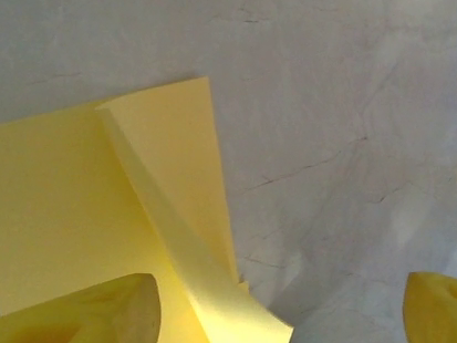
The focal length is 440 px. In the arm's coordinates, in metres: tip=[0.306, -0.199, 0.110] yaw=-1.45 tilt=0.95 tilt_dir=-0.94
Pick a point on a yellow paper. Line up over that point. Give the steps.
Yellow paper: at (250, 340)
Spot straight below the gripper: (77, 227)
Gap right in the picture ≈ 0.068 m
Gap up in the picture ≈ -0.063 m
Picture right, in the arm's axes = (cos(yaw), sin(yaw)) = (cos(-1.45), sin(-1.45)) = (0.121, -0.993)
Picture up, in the arm's axes = (-sin(yaw), cos(yaw)) = (0.993, 0.121)
Move = gap right * picture right + gap up * picture up = 0.068 * (0.121, -0.993) + (-0.063) * (0.993, 0.121) = (-0.054, -0.075) m
New position = tip + move = (0.306, -0.199) + (-0.054, -0.075) = (0.252, -0.274) m
Distance to move = sqrt((-0.054)^2 + (-0.075)^2) = 0.092 m
Lined up before the move (within 0.02 m)? 0.092 >= 0.02, so no
